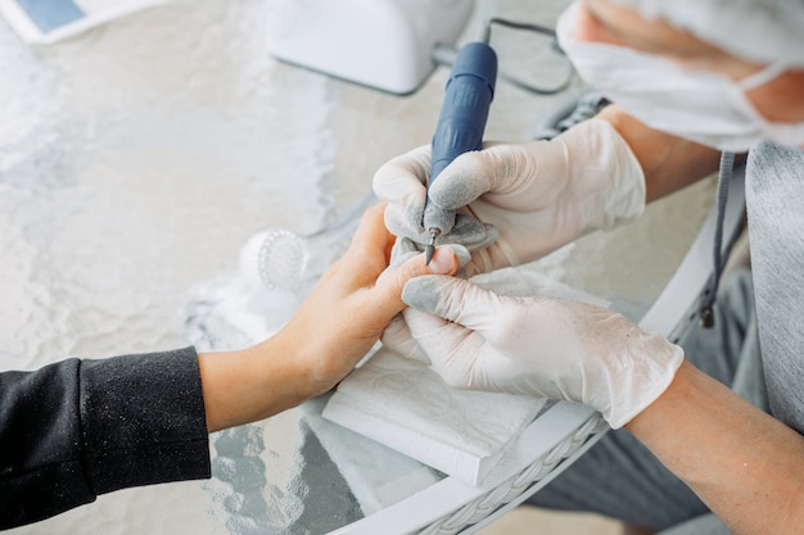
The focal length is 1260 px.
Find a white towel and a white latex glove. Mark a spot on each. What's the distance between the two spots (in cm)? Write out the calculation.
White towel: at (442, 407), depth ≈ 78.3 cm
White latex glove: at (538, 348), depth ≈ 74.9 cm
Gap in the image plane ≈ 6.8 cm
Depth gap = 78.3 − 74.9 = 3.4 cm
Total distance = √(gap in the image plane² + depth gap²) = √(6.8² + 3.4²) = 7.6 cm
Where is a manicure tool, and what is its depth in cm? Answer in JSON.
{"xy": [459, 126], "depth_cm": 78.7}
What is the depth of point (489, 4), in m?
1.107
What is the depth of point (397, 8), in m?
0.952
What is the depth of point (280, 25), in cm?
98.4
